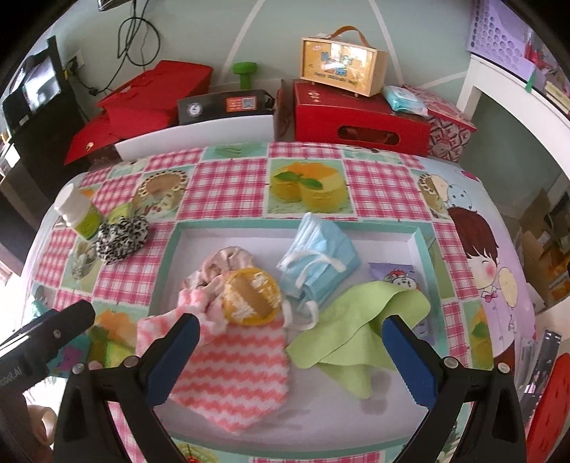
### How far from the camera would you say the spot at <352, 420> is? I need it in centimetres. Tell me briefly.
The spot at <352, 420> has a depth from the camera of 15.1 centimetres.

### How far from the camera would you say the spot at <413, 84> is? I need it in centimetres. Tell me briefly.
The spot at <413, 84> has a depth from the camera of 46.3 centimetres.

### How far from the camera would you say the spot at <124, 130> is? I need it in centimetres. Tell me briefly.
The spot at <124, 130> has a depth from the camera of 34.9 centimetres.

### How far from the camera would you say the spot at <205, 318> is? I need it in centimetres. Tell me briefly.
The spot at <205, 318> has a depth from the camera of 15.2 centimetres.

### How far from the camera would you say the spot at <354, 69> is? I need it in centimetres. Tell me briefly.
The spot at <354, 69> has a depth from the camera of 36.0 centimetres.

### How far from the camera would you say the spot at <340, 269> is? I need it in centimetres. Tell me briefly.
The spot at <340, 269> has a depth from the camera of 19.7 centimetres.

